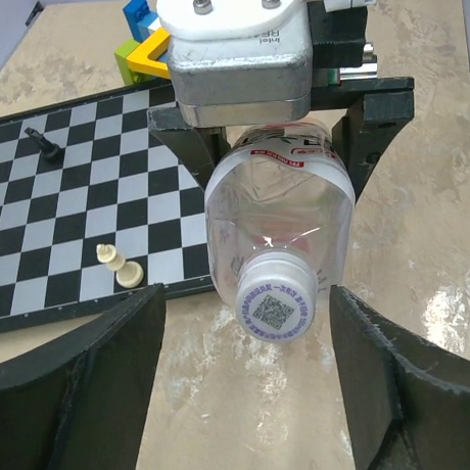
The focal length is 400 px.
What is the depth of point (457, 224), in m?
0.388
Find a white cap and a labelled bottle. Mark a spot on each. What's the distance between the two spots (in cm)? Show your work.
White cap: at (278, 283), depth ≈ 13.9 cm
Labelled bottle: at (280, 192), depth ≈ 18.1 cm
Offset across the image ≈ 3.6 cm
Depth offset = 18.1 − 13.9 = 4.2 cm
Total distance = √(offset across the image² + depth offset²) = √(3.6² + 4.2²) = 5.5 cm
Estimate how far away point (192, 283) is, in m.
0.376
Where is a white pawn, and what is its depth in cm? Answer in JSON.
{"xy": [129, 271], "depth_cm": 37.3}
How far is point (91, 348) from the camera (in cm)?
8.9
